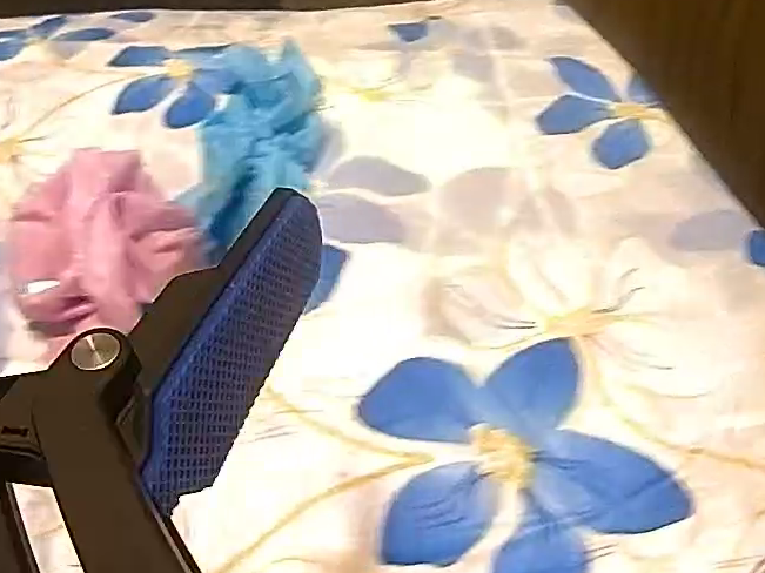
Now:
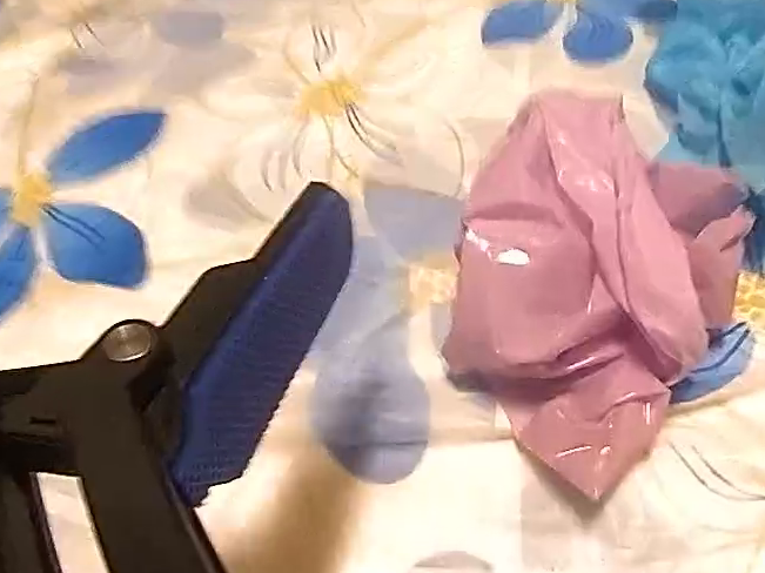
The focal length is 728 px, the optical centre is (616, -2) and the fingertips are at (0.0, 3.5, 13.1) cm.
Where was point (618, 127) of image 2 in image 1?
[123, 174]
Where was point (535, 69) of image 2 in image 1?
[138, 133]
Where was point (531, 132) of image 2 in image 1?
[61, 170]
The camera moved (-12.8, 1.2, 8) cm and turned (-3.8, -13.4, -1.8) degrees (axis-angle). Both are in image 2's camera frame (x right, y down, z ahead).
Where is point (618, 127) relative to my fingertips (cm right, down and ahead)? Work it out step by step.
In image 1: (123, 174)
Lens distortion: too large to triangulate
Depth by eye ≈ 16.4 cm
Right of the camera = (x - centre x) * depth / focal length = (618 - 616) * 16.4 / 728 = 0.0 cm
Down from the camera = (y - centre y) * depth / focal length = (127 - (-2)) * 16.4 / 728 = 2.9 cm
From the fingertips = (right, down, depth) - fingertips = (0.0, 2.9, 16.4) - (0.0, 3.5, 13.1) = (0.0, -0.6, 3.3) cm
Between the fingers? no
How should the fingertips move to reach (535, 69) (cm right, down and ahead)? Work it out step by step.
In image 1: (138, 133)
Lens distortion: too large to triangulate
Depth by eye ≈ 25.6 cm
Right of the camera = (x - centre x) * depth / focal length = (535 - 616) * 25.6 / 728 = -2.8 cm
Down from the camera = (y - centre y) * depth / focal length = (69 - (-2)) * 25.6 / 728 = 2.5 cm
From the fingertips = (right, down, depth) - fingertips = (-2.8, 2.5, 25.6) - (0.0, 3.5, 13.1) = (-2.8, -1.0, 12.5) cm
Between the fingers? no
